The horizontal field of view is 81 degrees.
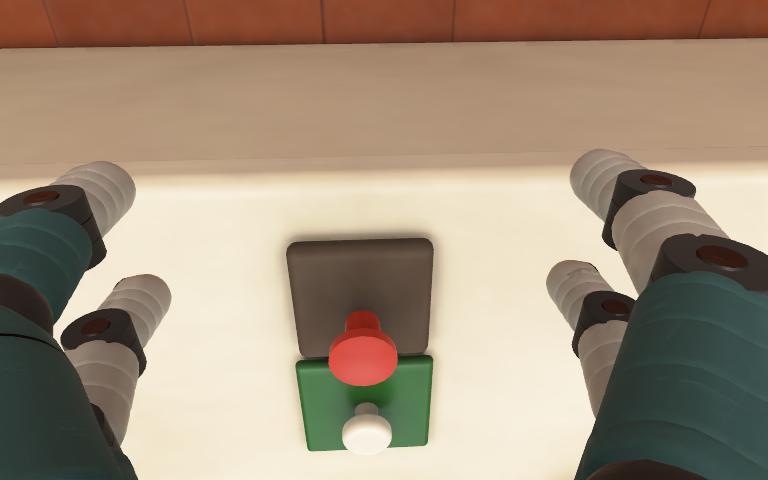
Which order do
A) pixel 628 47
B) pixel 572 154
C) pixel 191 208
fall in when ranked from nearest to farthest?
pixel 191 208, pixel 572 154, pixel 628 47

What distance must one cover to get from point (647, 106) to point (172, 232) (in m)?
0.560

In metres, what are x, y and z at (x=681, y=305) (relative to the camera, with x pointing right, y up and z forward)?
(0.042, -0.009, 0.065)

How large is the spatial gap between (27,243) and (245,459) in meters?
0.336

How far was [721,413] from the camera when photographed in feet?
0.157

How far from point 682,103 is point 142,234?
623 millimetres

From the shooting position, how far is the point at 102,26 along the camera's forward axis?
3.335ft

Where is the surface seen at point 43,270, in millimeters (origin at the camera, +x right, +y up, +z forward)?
(-61, -5, 81)

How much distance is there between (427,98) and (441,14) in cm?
55.4

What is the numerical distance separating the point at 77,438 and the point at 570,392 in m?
0.355

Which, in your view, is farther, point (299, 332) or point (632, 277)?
point (299, 332)

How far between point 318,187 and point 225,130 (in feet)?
0.933

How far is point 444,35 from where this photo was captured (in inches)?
41.79

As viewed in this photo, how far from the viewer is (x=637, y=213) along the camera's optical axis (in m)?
0.095

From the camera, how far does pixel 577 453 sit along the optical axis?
38.3 centimetres

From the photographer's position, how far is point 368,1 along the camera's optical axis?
40.07 inches

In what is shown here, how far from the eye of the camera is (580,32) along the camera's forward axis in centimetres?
107.3

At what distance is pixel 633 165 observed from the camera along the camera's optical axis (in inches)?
4.48

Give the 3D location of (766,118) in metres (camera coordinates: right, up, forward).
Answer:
(0.430, 0.137, 0.510)

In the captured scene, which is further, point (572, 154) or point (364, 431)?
point (364, 431)

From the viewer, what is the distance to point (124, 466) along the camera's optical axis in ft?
0.288

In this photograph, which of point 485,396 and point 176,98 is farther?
point 176,98

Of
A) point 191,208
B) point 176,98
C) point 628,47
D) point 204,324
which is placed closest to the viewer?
point 191,208
